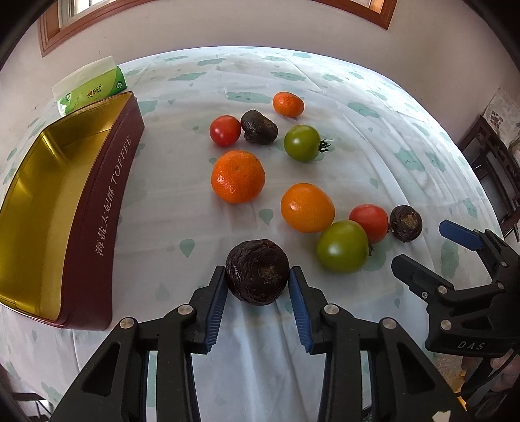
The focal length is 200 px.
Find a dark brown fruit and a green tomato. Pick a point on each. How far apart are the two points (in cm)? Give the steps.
Dark brown fruit: pixel (257, 266), depth ≈ 10.6 cm
Green tomato: pixel (342, 248), depth ≈ 11.6 cm
Gap across the image ≈ 5.3 cm
Depth gap = 11.6 - 10.6 = 1.0 cm
Distance = √(gap across the image² + depth gap²) = √(5.3² + 1.0²) = 5.4 cm
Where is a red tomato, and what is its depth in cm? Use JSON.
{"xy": [224, 129], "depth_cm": 16.9}
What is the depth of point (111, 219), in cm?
12.6
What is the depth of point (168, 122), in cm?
20.3
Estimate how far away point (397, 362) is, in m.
0.04
